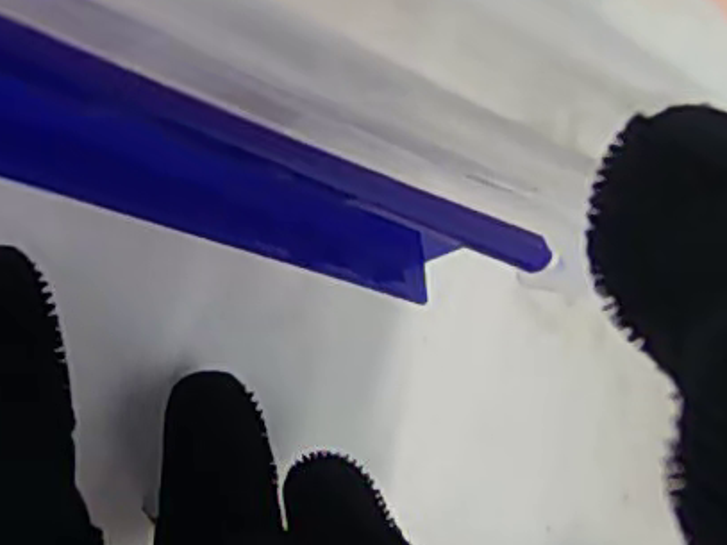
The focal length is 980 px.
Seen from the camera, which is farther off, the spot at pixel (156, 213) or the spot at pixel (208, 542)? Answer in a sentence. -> The spot at pixel (156, 213) is the farther one.
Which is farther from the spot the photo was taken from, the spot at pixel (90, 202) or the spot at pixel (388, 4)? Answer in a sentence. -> The spot at pixel (388, 4) is the farther one.
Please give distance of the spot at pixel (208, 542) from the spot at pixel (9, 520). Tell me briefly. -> About 3.2 cm.
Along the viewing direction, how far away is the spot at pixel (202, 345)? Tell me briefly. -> Depth: 16.7 cm.
